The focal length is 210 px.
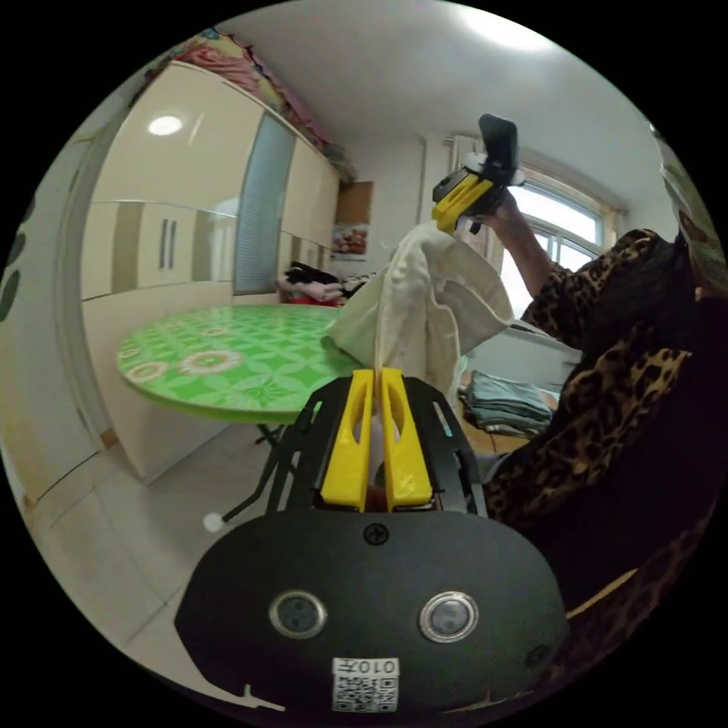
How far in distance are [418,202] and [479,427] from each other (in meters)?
2.666

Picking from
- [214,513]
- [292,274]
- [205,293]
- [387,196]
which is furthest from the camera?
[387,196]

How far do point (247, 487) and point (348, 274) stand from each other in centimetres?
256.9

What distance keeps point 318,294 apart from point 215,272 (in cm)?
80.1

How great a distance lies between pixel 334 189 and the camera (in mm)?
2029

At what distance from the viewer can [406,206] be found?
216.4cm

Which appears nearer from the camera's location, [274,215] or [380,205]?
[274,215]

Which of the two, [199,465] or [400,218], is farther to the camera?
[400,218]

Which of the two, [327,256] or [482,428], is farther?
[327,256]

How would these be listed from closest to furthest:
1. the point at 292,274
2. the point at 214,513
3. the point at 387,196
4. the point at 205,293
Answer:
the point at 214,513 → the point at 205,293 → the point at 292,274 → the point at 387,196

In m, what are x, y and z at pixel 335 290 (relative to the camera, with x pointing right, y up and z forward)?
(-0.290, 0.751, 1.897)

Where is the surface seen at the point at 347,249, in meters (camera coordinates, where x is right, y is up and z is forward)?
(-0.247, 1.585, 2.519)

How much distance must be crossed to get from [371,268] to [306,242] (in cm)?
94.2

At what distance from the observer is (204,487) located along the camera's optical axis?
0.872 metres

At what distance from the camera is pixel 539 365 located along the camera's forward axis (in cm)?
220.9

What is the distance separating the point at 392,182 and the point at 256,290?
89.12 inches

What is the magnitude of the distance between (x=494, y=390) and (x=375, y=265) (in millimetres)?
2225

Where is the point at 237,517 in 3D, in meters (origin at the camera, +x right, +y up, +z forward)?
(-0.633, -0.717, 0.784)

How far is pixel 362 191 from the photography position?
220.6 centimetres

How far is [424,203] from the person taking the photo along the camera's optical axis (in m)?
2.054

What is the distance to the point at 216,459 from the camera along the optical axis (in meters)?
1.083

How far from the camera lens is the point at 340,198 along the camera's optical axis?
226.6 centimetres

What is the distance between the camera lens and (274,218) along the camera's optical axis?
1370 mm
